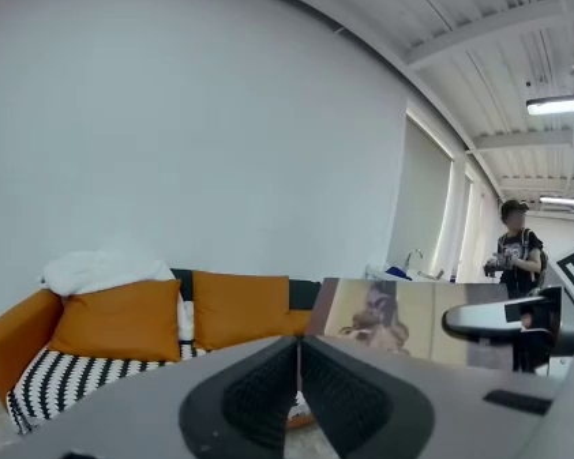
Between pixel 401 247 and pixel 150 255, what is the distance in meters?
2.282

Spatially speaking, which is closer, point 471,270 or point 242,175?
point 242,175

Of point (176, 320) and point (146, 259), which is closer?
point (176, 320)

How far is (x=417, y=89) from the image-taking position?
195.4 centimetres

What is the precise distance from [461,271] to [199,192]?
4.444m

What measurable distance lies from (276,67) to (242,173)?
0.786 meters

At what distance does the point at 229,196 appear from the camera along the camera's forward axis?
1128 mm

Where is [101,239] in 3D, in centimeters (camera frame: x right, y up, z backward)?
(-92.8, -4.1, -83.2)

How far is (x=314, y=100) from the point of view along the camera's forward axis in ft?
4.358

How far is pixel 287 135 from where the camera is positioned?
1255mm

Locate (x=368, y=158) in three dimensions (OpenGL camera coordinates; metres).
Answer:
(0.679, 0.596, -1.604)

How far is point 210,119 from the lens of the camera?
1038mm

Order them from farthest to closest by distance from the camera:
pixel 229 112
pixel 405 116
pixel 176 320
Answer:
pixel 405 116
pixel 229 112
pixel 176 320

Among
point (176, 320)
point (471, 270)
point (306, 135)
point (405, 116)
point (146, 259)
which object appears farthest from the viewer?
point (471, 270)

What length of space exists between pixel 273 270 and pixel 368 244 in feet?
2.902

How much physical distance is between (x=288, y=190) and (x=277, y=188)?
76mm

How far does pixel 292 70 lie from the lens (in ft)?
4.050

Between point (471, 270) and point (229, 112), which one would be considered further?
point (471, 270)

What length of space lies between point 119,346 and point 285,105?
5.002 feet

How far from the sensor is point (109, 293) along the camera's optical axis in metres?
0.674

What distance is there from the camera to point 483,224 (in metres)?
3.363

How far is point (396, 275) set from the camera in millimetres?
1450

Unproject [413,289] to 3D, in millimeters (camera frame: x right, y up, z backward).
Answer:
(162, -76, -231)
